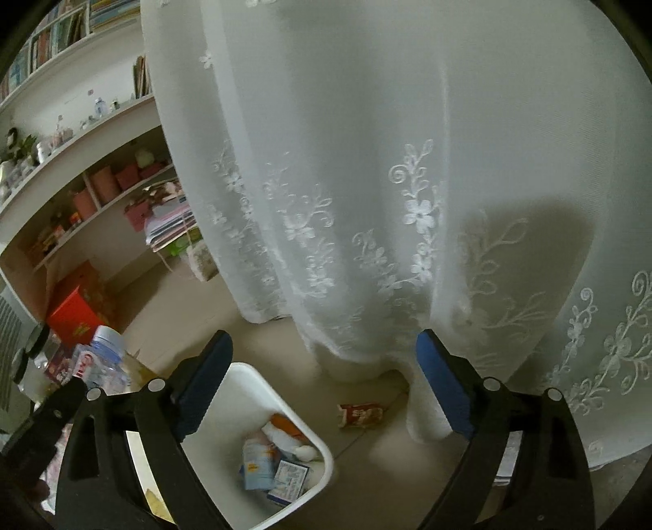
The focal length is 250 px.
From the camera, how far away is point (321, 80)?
0.559 ft

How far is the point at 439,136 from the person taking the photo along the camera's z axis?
175mm

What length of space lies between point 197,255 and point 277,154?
77.1cm

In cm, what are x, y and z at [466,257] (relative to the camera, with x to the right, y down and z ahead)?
(7.9, -0.5, 12.6)

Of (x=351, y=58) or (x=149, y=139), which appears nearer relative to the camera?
(x=351, y=58)

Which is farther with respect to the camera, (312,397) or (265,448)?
(312,397)

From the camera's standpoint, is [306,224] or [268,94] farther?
[306,224]

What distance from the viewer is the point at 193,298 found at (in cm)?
86.5

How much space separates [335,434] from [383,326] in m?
0.28

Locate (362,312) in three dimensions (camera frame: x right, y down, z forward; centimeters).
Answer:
(4.9, 6.3, 34.0)

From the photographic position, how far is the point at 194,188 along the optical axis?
0.43m

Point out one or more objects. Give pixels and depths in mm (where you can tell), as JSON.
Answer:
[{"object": "milk carton", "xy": [258, 465], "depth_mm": 361}, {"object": "small red wrapper", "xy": [360, 414], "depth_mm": 431}, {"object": "lace curtain", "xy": [366, 183]}, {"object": "white trash bin", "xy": [322, 444], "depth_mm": 228}]

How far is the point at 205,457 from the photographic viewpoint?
1.083ft

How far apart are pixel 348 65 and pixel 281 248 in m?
0.22

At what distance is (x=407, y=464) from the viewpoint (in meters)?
0.37

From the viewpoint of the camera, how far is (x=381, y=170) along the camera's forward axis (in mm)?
230

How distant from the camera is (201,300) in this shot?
33.30 inches

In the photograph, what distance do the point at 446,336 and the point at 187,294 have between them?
0.96m
